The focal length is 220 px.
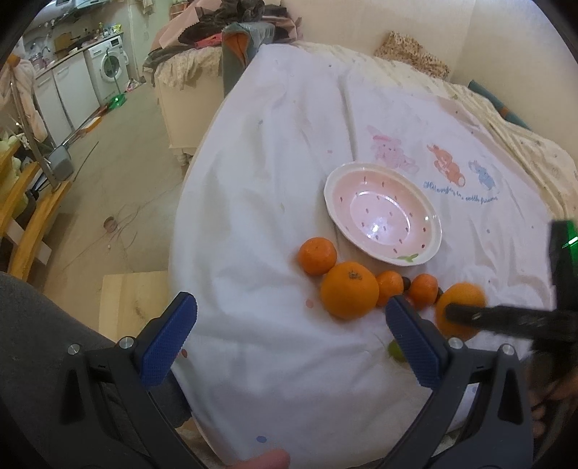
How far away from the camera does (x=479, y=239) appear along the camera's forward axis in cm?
31.4

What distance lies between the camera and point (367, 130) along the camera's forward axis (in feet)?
1.49

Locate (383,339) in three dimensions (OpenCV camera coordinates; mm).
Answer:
(102, 118, 208)

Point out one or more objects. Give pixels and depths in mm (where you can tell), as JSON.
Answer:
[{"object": "wooden board", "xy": [134, 303], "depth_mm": 500}, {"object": "green grape", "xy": [396, 351]}, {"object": "held orange", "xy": [462, 294], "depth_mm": 163}, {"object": "washing machine", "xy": [110, 65]}, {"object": "bowl", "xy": [383, 213], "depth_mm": 330}, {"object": "white printed cloth", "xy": [275, 188], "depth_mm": 291}]

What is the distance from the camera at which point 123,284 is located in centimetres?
52.4

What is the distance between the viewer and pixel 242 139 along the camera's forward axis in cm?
34.6

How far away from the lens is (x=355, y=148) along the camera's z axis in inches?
15.81

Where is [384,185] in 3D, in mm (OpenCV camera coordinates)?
(165, -81, 360)

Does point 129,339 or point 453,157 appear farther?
point 453,157

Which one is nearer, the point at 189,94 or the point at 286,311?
the point at 286,311

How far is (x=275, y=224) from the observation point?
267mm

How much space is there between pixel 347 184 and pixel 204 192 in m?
0.22

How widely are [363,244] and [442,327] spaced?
14.6 centimetres

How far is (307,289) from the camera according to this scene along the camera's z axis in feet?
0.77

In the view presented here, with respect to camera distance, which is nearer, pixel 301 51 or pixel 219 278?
pixel 219 278

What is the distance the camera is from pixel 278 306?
0.22 meters

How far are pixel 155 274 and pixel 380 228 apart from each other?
59.0 centimetres

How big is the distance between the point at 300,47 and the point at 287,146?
2.310 ft
